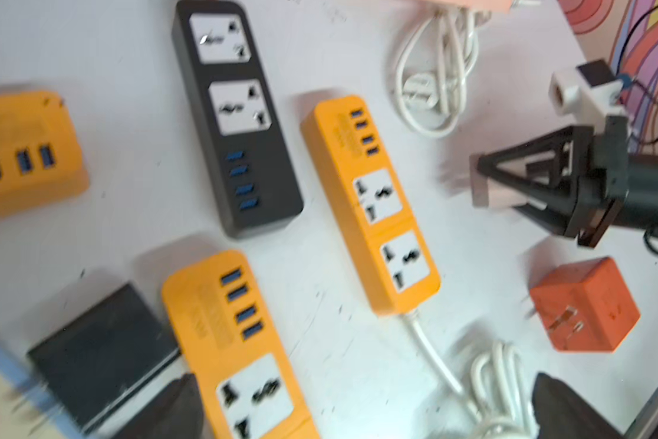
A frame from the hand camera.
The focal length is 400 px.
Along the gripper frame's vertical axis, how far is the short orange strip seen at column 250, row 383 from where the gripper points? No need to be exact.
Move 11 cm down.
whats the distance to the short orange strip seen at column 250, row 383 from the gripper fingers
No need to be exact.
About 15 cm straight-line.
